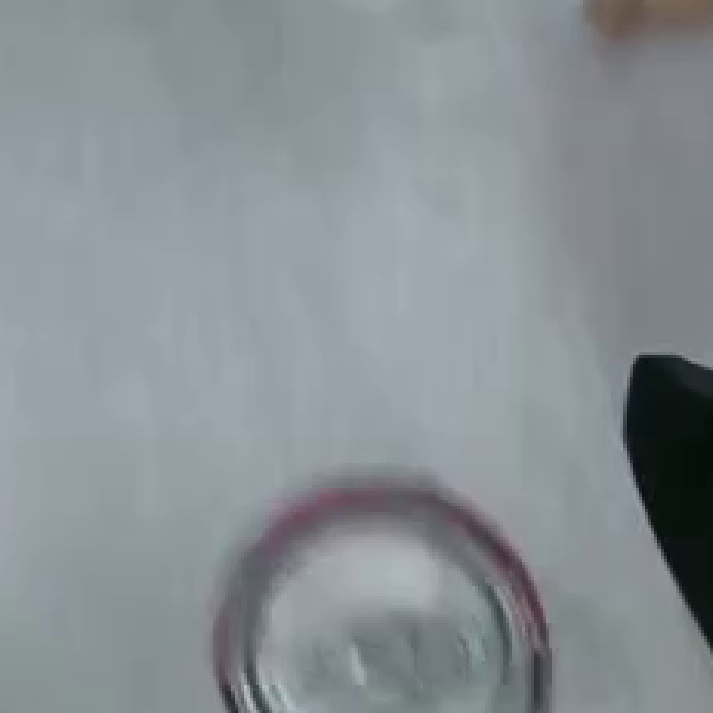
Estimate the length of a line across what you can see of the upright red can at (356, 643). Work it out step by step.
Actual span ≈ 9.9 cm
Edge pixels: (214, 643), (547, 643)
Apparent span = 547 - 214 = 333 px
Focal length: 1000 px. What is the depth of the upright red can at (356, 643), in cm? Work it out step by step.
Depth = focal length * actual span / apparent span = 1000 * 9.9 / 333 = 29.7 cm
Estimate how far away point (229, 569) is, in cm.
31.3
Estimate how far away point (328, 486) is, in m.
0.315
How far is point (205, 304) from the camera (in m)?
0.341
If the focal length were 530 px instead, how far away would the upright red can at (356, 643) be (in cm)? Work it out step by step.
Depth = focal length * actual span / apparent span = 530 * 9.9 / 333 = 15.8 cm
